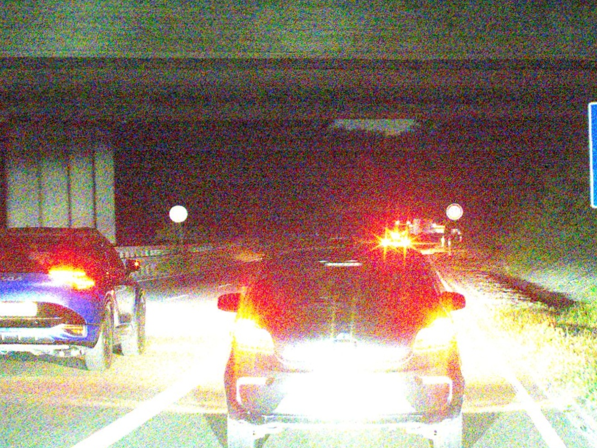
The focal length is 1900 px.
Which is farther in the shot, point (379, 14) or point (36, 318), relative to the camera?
point (379, 14)

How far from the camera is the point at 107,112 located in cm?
6588

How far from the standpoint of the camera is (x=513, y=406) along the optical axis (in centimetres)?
1680

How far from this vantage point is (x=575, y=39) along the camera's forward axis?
121ft

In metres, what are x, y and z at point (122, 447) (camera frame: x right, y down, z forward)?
(-1.26, 1.58, 13.53)

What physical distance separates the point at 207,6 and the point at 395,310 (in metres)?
23.7

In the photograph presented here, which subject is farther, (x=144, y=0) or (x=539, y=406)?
(x=144, y=0)

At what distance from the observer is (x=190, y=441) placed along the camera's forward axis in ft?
46.0

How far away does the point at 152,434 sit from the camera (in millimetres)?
14507

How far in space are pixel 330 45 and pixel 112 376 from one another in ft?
53.5

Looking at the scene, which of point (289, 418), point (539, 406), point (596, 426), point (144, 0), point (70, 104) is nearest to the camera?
point (289, 418)

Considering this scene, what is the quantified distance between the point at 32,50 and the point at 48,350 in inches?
605

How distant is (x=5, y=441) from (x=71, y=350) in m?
6.53

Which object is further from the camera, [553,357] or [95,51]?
[95,51]

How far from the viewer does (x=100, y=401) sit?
17172mm

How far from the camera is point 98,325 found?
65.3 ft

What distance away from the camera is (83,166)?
6326 cm

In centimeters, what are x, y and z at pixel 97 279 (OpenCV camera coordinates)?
(-214, 59, 2023)

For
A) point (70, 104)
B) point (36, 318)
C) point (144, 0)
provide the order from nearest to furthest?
point (36, 318) < point (144, 0) < point (70, 104)

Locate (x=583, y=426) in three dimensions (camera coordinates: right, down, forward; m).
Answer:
(2.25, 1.59, 14.94)

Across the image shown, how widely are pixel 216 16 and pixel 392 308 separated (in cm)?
2383

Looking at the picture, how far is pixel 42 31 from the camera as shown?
113 ft

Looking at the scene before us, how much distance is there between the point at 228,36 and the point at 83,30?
106 inches
